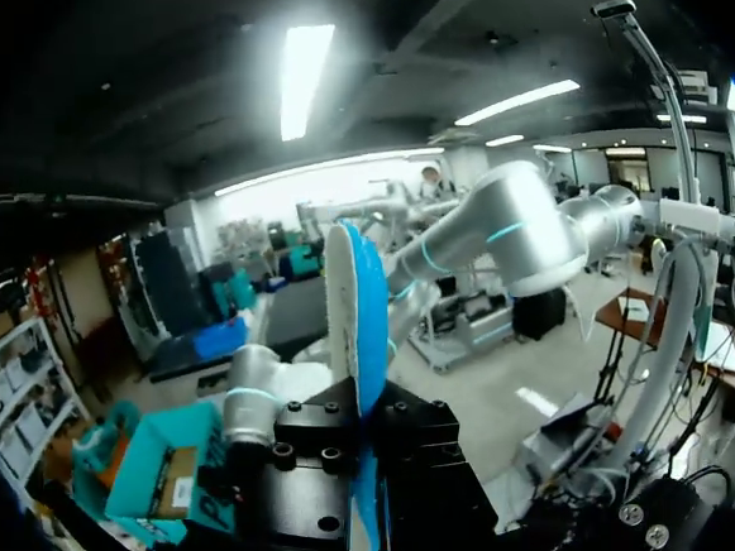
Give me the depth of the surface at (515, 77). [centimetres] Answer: 261.6 centimetres
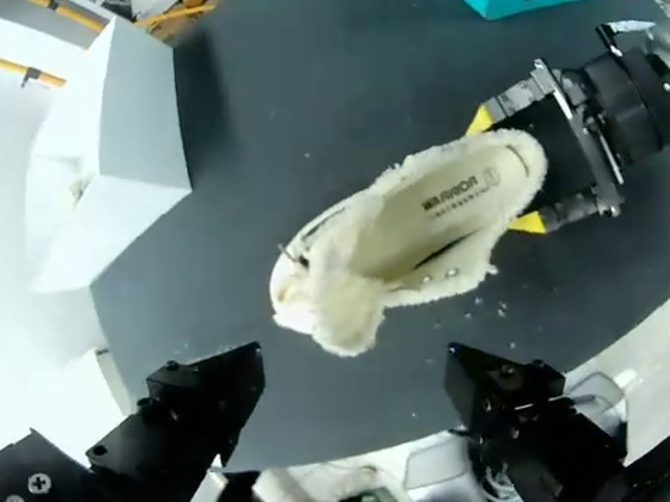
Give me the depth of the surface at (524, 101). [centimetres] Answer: 18.2 centimetres
